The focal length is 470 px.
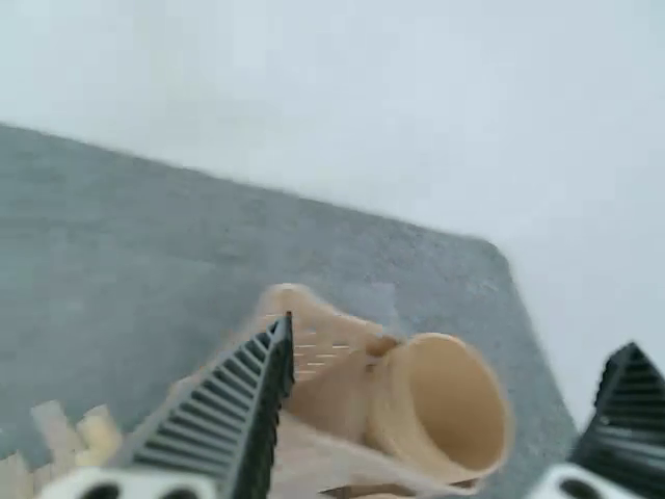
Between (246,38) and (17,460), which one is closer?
(17,460)

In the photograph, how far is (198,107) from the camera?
426 mm

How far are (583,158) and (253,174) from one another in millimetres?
421

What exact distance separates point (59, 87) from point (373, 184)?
33.3cm

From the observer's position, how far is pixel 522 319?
66.5 centimetres

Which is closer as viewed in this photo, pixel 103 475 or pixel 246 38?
pixel 103 475

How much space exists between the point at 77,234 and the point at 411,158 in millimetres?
351

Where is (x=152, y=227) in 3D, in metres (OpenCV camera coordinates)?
(-0.155, -0.020, 0.410)

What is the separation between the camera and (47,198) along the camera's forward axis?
0.371 metres

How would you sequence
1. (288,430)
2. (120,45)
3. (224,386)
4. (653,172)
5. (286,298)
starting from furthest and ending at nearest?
(653,172) > (120,45) > (286,298) > (288,430) > (224,386)

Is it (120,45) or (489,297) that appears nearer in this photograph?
(120,45)

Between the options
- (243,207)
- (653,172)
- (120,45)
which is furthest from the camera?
(653,172)

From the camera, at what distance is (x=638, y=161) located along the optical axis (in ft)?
2.067

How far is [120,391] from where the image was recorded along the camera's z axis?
0.328 m

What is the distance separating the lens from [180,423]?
0.290 feet

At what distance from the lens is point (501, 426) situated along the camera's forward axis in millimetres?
265

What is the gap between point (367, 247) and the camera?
55.8 centimetres

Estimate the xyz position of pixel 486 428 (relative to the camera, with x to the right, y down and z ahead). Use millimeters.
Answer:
(90, 102, 271)

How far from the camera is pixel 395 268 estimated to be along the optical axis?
567 millimetres

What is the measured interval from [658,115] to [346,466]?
565mm

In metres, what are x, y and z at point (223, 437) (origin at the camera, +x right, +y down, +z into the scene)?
(-0.019, 0.034, 0.085)

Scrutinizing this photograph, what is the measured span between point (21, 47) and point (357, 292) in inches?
14.35

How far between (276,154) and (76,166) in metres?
0.187
